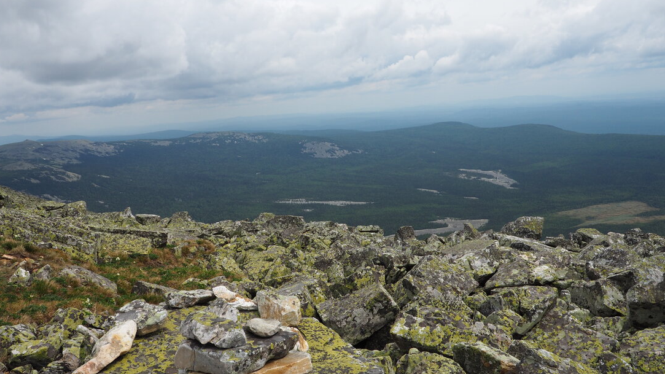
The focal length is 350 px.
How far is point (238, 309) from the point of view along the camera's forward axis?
1066cm

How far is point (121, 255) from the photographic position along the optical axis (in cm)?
2782

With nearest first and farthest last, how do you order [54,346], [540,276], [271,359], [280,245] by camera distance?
[271,359] → [54,346] → [540,276] → [280,245]

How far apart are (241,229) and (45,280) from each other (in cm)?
2729

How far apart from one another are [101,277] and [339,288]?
45.1ft

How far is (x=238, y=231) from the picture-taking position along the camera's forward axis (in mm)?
43003

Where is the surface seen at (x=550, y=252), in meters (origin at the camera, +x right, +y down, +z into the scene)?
(14.95, 4.54, 24.39)

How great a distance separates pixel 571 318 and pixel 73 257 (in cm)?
2846

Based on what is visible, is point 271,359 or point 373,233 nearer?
point 271,359

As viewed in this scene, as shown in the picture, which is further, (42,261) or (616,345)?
(42,261)

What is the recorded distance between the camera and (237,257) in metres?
33.5

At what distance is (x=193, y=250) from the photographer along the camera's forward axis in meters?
33.7

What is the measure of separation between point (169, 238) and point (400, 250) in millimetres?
24413

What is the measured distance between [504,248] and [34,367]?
2590 cm

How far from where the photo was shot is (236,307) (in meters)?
10.5

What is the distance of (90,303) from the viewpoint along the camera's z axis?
1564 cm

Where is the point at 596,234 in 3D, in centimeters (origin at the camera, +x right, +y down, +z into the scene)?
(2648, 478, 3579)

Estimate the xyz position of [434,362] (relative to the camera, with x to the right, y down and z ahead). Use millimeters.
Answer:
(3206, 5561, 11111)

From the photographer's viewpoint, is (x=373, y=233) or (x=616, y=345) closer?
(x=616, y=345)

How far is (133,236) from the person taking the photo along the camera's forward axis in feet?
105

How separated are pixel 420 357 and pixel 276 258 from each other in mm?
21444

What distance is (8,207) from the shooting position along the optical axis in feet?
117

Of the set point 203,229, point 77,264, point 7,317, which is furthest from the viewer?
point 203,229
